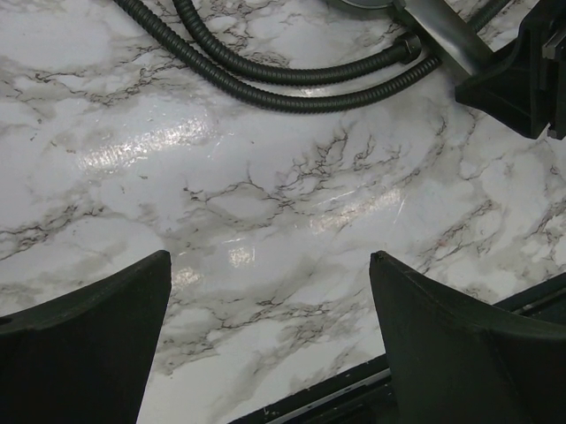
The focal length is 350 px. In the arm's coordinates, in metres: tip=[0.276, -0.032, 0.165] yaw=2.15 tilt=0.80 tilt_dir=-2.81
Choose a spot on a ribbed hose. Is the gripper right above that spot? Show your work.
Ribbed hose: at (246, 68)
Where the gripper would land: (234, 220)
Gap right in the image ≈ 0.009 m
Gap up in the image ≈ 0.120 m
Image right, in the arm's axes = (cos(yaw), sin(yaw)) = (cos(2.15), sin(2.15)) = (-0.547, 0.837)
Image up, in the arm's axes = (-sin(yaw), cos(yaw)) = (-0.837, -0.547)
Move = gap right * image right + gap up * image up = 0.009 * (-0.547, 0.837) + 0.120 * (-0.837, -0.547) = (-0.105, -0.058) m
Target = tip + move = (0.276, -0.032) + (-0.105, -0.058) = (0.171, -0.090) m
Length of the move = sqrt((-0.105)^2 + (-0.058)^2) = 0.120 m
Lined up (within 0.02 m)? 0.120 >= 0.02, so no
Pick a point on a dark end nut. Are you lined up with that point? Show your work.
Dark end nut: at (409, 40)
Where the gripper would land: (234, 220)
Gap right in the image ≈ 0.144 m
Gap up in the image ≈ 0.149 m
Image right, in the arm's axes = (cos(yaw), sin(yaw)) = (cos(2.15), sin(2.15)) = (-0.547, 0.837)
Image up, in the arm's axes = (-sin(yaw), cos(yaw)) = (-0.837, -0.547)
Move = gap right * image right + gap up * image up = 0.144 * (-0.547, 0.837) + 0.149 * (-0.837, -0.547) = (-0.203, 0.039) m
Target = tip + move = (0.276, -0.032) + (-0.203, 0.039) = (0.073, 0.007) m
Length of the move = sqrt((-0.203)^2 + 0.039^2) = 0.207 m
Lined up (within 0.02 m)? 0.207 >= 0.02, so no
